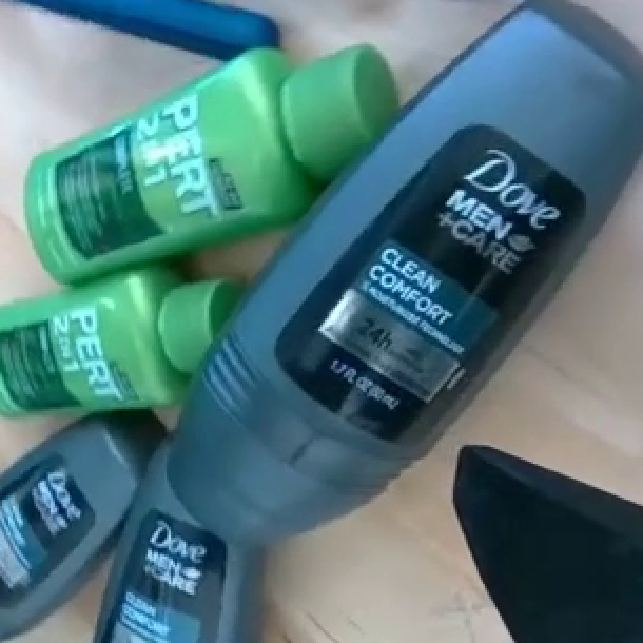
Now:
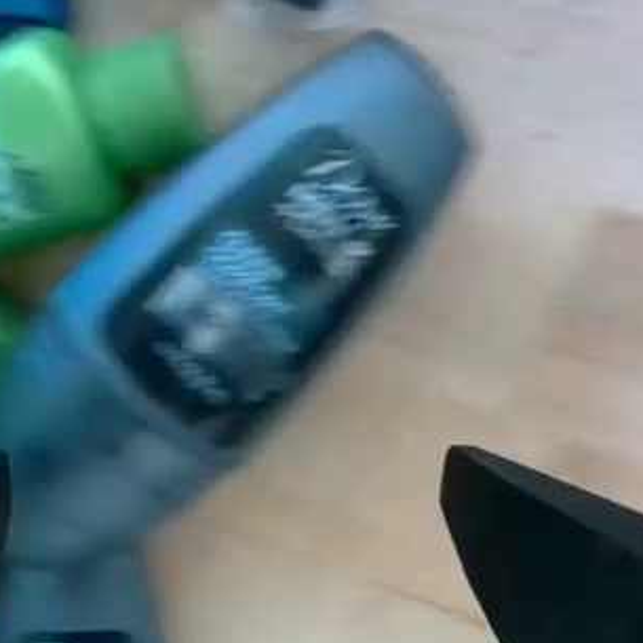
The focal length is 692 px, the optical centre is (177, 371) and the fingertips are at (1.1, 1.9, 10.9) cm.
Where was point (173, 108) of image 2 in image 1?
[354, 118]
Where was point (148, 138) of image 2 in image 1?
[326, 142]
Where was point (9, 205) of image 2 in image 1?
[212, 202]
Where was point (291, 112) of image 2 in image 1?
[444, 113]
